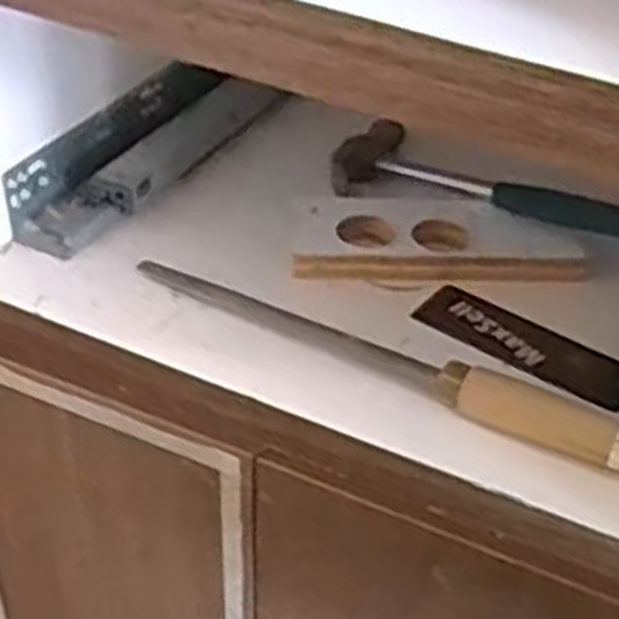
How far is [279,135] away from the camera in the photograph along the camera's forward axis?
2.436 ft

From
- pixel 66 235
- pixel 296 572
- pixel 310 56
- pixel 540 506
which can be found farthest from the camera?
pixel 66 235

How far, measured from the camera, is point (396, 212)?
679mm

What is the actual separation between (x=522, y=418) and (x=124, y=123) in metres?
0.346

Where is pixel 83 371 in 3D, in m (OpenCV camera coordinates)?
(-0.127, 0.035, 0.599)

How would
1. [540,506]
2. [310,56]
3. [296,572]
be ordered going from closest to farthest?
[310,56]
[540,506]
[296,572]

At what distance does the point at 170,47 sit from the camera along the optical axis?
454mm

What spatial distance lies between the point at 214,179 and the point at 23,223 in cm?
12.2

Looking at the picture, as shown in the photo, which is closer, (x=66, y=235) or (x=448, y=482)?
(x=448, y=482)

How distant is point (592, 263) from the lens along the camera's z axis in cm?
65.0

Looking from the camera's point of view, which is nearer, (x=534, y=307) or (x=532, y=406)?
(x=532, y=406)

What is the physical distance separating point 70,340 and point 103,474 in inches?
3.70

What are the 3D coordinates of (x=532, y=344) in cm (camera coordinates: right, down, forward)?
(12.8, 2.0, 59.7)

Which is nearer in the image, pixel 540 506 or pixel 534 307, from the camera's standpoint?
pixel 540 506

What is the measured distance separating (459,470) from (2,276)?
0.292 meters

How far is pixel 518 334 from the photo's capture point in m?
0.605

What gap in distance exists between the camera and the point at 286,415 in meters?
0.547

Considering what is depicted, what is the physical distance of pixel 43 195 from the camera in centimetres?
66.8

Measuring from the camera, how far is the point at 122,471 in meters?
0.632

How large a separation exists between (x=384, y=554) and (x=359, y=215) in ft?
0.734

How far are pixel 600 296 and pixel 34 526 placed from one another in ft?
1.319

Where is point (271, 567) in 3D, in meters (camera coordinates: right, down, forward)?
(-0.022, 0.146, 0.590)

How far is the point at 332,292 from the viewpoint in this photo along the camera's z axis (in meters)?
0.628
